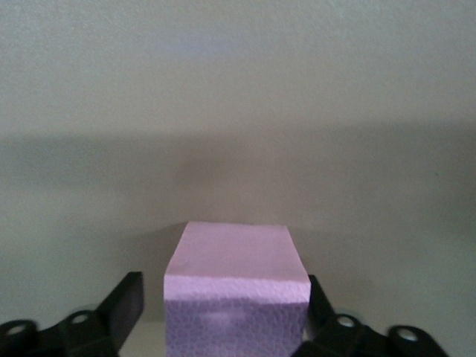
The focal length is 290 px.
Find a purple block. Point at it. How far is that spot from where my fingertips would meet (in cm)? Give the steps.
Where the fingertips would meet: pixel (222, 290), depth ≈ 16.4 cm
Purple block: pixel (236, 285), depth ≈ 11.1 cm
Ahead = object depth − fingertip depth = 11.1 − 16.4 = -5.3 cm
Right of the fingertips ≈ 0.9 cm
Down from the fingertips ≈ -2.2 cm
Straight-line distance = √(ahead² + right² + down²) = √((-5.3)² + 0.9² + (-2.2)²) = 5.8 cm
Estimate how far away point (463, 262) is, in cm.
18.2
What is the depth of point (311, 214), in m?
0.170
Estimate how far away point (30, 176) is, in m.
0.162
